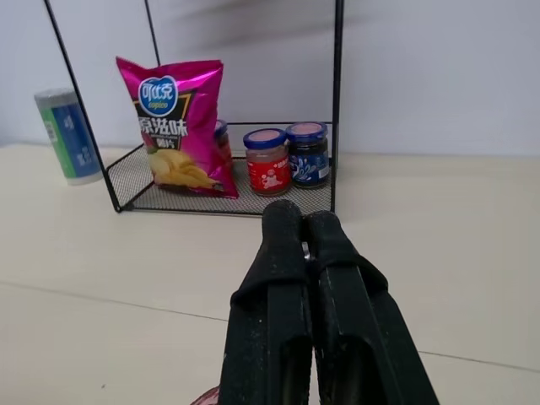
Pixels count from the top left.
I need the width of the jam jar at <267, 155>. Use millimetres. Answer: 54 millimetres
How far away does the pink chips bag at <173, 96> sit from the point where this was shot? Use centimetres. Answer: 38.9 centimetres
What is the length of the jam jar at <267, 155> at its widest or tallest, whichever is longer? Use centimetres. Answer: 9.1 centimetres
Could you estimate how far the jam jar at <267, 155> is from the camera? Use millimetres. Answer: 431 millimetres
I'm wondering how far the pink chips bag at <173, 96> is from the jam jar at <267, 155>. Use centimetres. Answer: 13.4 centimetres
